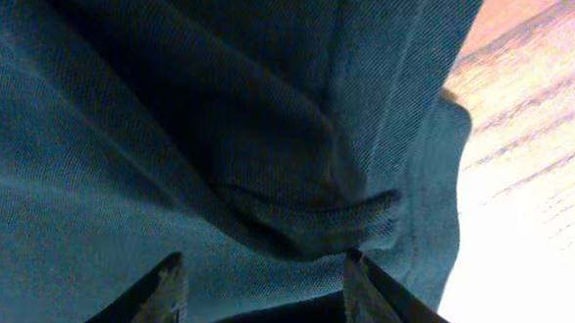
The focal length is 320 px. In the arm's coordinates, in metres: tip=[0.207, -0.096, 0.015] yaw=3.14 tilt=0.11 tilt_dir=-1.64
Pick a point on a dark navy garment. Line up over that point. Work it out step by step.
Dark navy garment: at (214, 122)
Where the gripper would land: (262, 244)
Offset right in the picture ≈ -0.015 m
Offset up in the picture ≈ 0.042 m
Picture right, in the arm's axes = (cos(yaw), sin(yaw)) = (cos(3.14), sin(3.14)) = (-1.000, 0.002)
Picture up, in the arm's axes = (-sin(yaw), cos(yaw)) = (-0.002, -1.000)
Move = offset right * picture right + offset up * picture up = -0.015 * (-1.000, 0.002) + 0.042 * (-0.002, -1.000) = (0.015, -0.042) m
Goal = tip + move = (0.207, -0.096) + (0.015, -0.042) = (0.222, -0.138) m
Distance to move = sqrt(0.015^2 + (-0.042)^2) = 0.045 m
Already lined up (within 0.02 m)? 0.045 >= 0.02, so no
